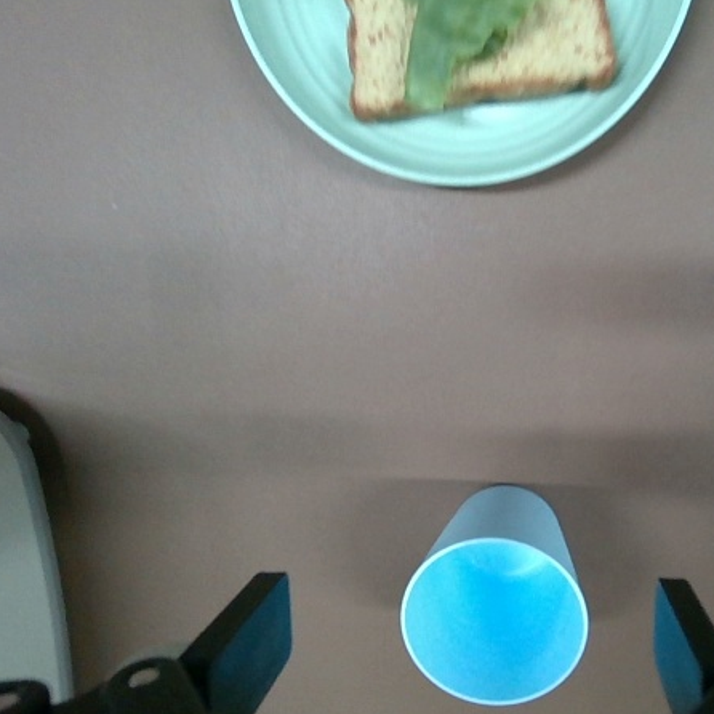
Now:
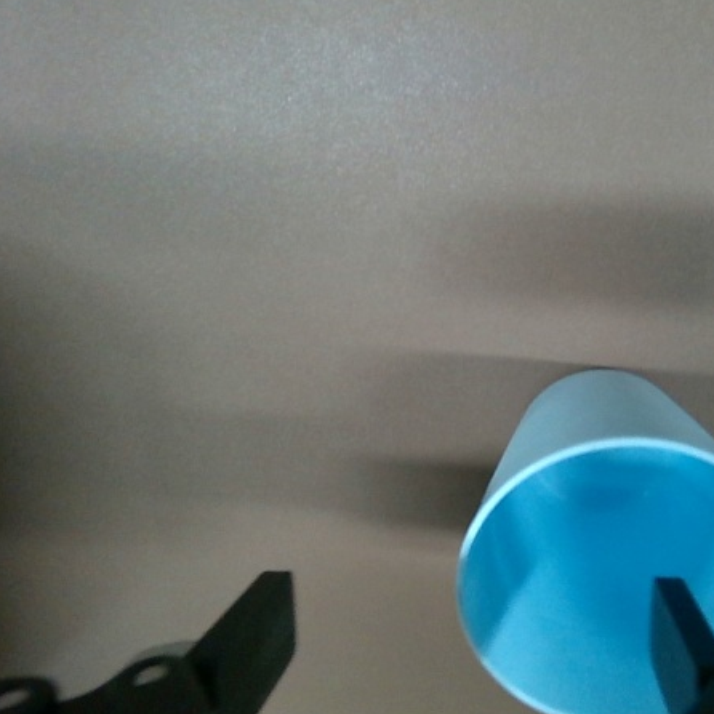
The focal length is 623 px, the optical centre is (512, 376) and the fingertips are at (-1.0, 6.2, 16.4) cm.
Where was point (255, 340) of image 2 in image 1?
[280, 471]
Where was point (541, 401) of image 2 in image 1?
[463, 508]
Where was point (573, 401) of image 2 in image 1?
[485, 505]
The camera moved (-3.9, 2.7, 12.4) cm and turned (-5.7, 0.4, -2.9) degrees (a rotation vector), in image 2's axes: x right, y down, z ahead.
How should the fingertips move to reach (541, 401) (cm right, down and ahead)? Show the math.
Match in image 1: (463, 508)
Lens distortion: small
Corrected for the turn = (463, 508) rotated by (5.7, -0.4, 2.9) degrees = (454, 442)
Parallax in x = 454 - 541 = -87 px
Pixels from centre = 454 - 512 = -58 px
Depth = (focal length · move right - pixels from centre · move ahead) / parallax = (623 · (-3.9) - (-58) · 12.4) / (-87) = (-2429.7 - (-719.2)) / (-87) = -1710.5 / (-87) = 19.7 cm
Right of the camera = (x - centre x) · depth / focal length = (541 - 512) · 19.7 / 623 = 0.9 cm
Down from the camera = (y - centre y) · depth / focal length = (401 - 376) · 19.7 / 623 = 0.8 cm
From the fingertips = (right, down, depth) - fingertips = (0.9, 0.8, 19.7) - (-1.0, 6.2, 16.4) = (1.9, -5.4, 3.3) cm
Between the fingers? no
